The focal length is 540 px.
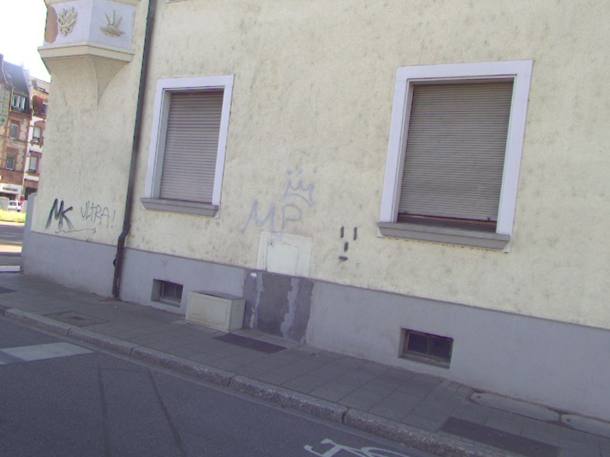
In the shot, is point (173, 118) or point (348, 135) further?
point (173, 118)

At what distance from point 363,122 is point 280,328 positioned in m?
2.88

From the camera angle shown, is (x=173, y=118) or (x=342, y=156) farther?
(x=173, y=118)

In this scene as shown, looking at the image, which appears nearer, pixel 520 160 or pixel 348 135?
pixel 520 160

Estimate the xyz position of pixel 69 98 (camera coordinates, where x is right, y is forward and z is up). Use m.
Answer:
(-4.35, 9.60, 2.30)

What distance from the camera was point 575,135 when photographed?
6.16 meters

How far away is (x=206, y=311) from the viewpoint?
7.43 m

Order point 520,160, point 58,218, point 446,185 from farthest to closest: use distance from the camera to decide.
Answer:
point 58,218
point 446,185
point 520,160

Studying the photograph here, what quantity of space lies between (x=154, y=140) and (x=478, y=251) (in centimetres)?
524

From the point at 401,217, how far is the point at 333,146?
1.27 metres

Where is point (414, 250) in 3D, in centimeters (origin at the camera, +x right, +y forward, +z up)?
(133, 681, -27)

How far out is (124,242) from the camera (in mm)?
8660

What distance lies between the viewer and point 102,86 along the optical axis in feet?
30.2

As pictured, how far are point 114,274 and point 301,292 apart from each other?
3.51 metres

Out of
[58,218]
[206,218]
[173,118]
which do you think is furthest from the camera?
[58,218]

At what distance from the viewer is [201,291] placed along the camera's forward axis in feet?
26.3

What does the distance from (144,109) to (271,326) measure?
4.13 meters

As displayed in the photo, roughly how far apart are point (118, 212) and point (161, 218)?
97cm

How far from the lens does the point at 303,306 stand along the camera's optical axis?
7.29 meters

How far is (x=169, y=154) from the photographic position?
28.7ft

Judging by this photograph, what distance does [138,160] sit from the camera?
8.80 m

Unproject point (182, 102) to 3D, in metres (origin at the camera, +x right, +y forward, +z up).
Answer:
(-2.01, 8.68, 1.98)

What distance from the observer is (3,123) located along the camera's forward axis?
10516 millimetres
